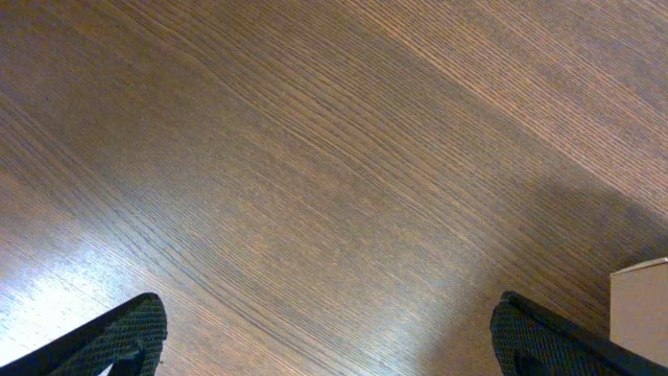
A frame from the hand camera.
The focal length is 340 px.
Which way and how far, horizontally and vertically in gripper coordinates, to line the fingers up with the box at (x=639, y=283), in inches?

8.6 inches to the right; 3.7 inches down

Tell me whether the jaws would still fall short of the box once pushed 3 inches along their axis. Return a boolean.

true

